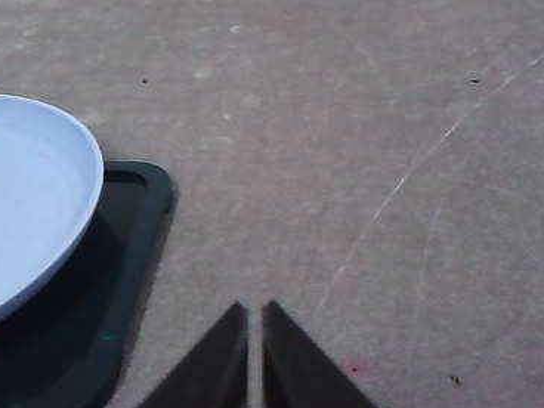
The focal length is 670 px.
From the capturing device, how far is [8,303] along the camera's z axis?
0.25 m

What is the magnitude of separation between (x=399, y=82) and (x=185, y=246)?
20.9 cm

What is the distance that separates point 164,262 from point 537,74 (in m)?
0.29

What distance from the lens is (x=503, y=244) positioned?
1.040 ft

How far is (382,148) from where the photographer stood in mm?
385

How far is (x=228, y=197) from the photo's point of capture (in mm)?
349

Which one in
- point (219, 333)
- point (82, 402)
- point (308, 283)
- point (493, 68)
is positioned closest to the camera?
point (219, 333)

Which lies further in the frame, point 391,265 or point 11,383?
point 391,265

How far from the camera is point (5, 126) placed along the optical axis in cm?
36.4

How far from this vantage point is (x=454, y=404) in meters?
0.25

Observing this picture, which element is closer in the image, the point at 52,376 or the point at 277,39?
the point at 52,376

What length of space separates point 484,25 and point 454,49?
0.171 feet

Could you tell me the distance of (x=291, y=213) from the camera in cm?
33.8

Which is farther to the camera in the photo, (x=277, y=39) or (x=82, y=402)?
(x=277, y=39)

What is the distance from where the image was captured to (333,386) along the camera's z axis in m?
0.09

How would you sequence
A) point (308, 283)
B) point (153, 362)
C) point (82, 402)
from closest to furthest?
point (82, 402) → point (153, 362) → point (308, 283)

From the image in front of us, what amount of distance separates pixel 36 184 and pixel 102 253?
0.06 meters

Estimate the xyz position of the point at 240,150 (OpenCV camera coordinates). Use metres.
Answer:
(-0.018, -0.031, 0.386)

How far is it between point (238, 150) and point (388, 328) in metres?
0.15

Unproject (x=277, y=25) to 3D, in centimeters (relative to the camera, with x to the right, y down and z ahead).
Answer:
(0.4, -14.4, 53.2)

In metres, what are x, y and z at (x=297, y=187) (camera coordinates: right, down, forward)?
(0.014, -0.009, 0.356)

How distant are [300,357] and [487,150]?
30.8cm

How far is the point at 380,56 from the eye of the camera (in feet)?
1.58
